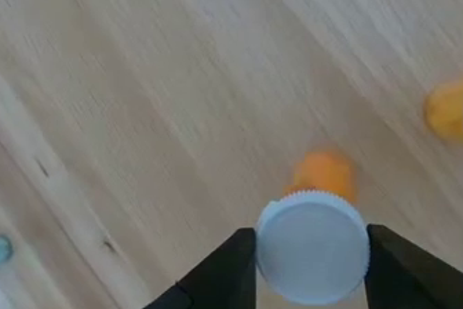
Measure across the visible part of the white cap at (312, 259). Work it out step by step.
Actual size ≈ 2.7 cm
Edge pixels: (312, 192), (312, 304)
Size in pixels = 304 − 192 = 112 px
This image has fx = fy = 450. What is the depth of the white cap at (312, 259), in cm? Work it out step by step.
Distance = focal length × actual size / size in pixels = 450 × 2.7 / 112 = 10.8 cm
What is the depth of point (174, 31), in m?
0.16
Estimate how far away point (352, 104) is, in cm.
15.7
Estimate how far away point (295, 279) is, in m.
0.10
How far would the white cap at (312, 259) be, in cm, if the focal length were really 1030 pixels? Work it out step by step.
Distance = focal length × actual size / size in pixels = 1030 × 2.7 / 112 = 24.8 cm
